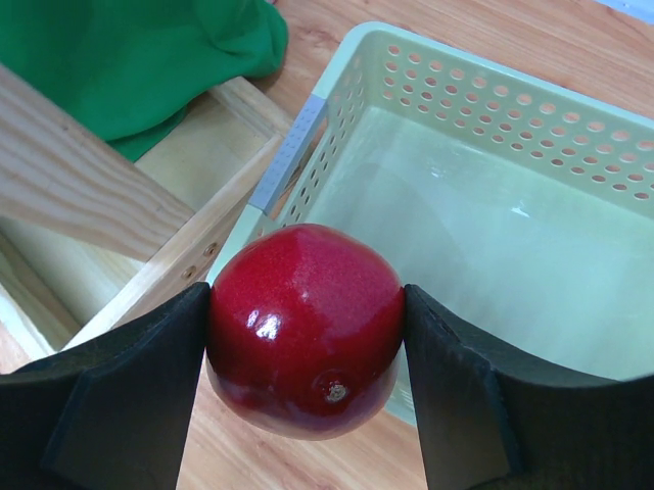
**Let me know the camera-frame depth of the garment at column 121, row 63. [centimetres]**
28 centimetres

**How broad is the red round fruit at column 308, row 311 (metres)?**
0.06 metres

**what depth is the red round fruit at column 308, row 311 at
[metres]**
0.12 metres

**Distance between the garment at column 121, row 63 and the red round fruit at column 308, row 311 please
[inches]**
10 inches

